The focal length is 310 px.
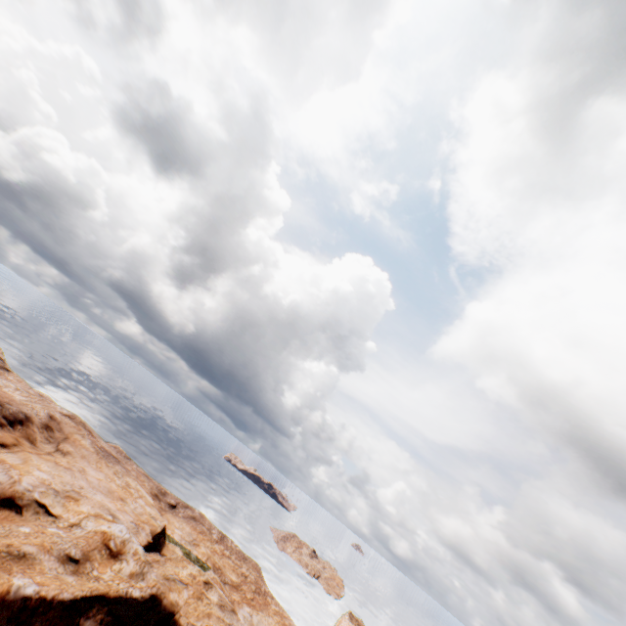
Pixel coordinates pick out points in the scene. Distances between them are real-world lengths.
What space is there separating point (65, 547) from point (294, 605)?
6596 centimetres

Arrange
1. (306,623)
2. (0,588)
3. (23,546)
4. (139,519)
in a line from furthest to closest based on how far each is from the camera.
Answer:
(306,623) → (139,519) → (23,546) → (0,588)

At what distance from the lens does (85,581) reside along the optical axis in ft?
56.9

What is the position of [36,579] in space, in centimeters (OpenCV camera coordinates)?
(-1373, 1325, 1555)

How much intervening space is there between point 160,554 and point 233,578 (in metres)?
14.3

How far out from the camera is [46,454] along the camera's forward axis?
25922 mm

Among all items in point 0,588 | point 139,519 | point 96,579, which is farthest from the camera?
point 139,519

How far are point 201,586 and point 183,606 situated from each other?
2965 mm

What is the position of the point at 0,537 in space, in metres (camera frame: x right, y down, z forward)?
(-16.47, 11.83, 16.50)

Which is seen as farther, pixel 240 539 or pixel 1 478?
pixel 240 539

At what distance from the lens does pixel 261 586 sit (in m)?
42.3

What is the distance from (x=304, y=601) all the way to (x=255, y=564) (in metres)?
37.5

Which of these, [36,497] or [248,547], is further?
[248,547]

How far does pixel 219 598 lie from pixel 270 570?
60.2 m

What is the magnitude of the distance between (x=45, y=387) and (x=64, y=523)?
232ft

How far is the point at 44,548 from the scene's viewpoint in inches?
683

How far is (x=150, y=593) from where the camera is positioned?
19.5m

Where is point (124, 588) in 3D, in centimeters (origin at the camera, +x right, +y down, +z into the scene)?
(-1107, 1619, 1841)

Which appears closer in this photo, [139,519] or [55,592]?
[55,592]

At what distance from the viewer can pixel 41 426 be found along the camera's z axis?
27.1 meters

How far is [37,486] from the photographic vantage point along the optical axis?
843 inches

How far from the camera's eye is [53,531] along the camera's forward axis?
63.0ft

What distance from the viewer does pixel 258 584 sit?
42.2 metres
